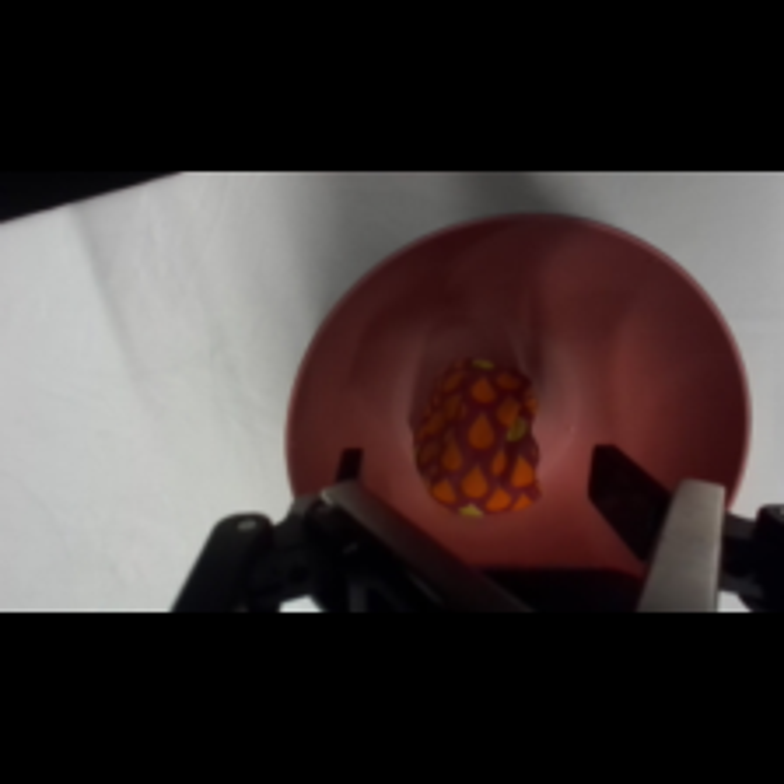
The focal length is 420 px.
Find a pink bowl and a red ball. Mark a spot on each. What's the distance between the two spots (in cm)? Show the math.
Pink bowl: pixel (596, 299), depth ~ 17.5 cm
Red ball: pixel (477, 439), depth ~ 16.5 cm
Difference in the image plane ~ 7.6 cm
Depth difference = 17.5 - 16.5 = 1.0 cm
Straight-line distance = sqrt(difference in the image plane**2 + depth difference**2) = sqrt(7.6**2 + 1.0**2) = 7.7 cm
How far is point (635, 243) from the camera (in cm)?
13.9
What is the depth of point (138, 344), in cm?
21.6
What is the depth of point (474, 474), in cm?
16.6
